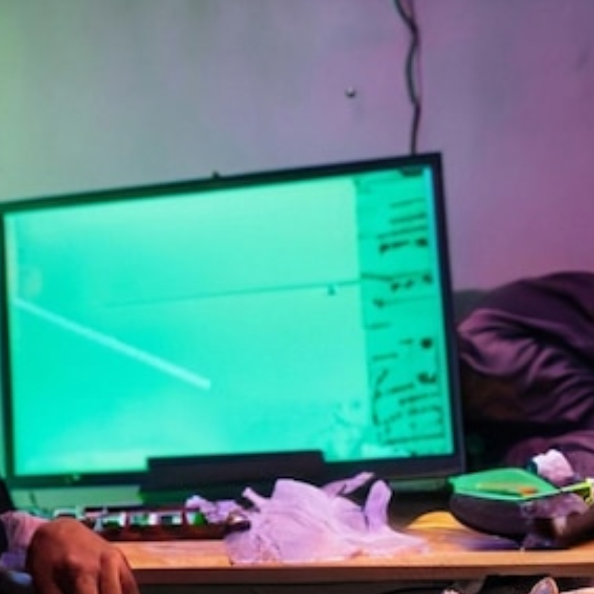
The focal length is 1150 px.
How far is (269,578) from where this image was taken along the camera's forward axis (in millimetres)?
1270

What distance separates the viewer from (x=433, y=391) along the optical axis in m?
1.71

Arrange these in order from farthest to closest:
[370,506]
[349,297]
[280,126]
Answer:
[280,126] → [349,297] → [370,506]

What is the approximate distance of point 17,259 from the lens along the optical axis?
184cm

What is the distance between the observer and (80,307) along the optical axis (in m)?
1.81

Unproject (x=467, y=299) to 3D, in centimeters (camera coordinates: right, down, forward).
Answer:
(28, 1, 198)

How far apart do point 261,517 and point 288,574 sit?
0.61ft

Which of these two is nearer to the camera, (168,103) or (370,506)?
(370,506)

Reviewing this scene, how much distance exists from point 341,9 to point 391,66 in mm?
139

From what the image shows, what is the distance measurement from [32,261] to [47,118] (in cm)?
42

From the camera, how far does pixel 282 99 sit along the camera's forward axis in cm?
209

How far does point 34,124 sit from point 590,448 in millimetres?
1153

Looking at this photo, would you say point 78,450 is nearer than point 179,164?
Yes

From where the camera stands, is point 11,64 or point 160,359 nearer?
point 160,359

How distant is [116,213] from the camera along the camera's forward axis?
1825 mm

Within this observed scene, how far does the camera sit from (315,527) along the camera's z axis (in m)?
1.41

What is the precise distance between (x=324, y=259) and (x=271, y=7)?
582 millimetres

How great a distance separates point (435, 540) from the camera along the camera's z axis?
1.43 meters

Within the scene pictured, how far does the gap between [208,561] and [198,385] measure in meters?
0.49

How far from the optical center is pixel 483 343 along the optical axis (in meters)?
1.80

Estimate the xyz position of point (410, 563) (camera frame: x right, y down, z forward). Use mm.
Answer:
(121, 286, 1238)

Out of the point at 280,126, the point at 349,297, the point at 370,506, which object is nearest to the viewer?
the point at 370,506

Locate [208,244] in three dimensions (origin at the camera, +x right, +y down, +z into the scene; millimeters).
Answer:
(-138, -81, 1800)
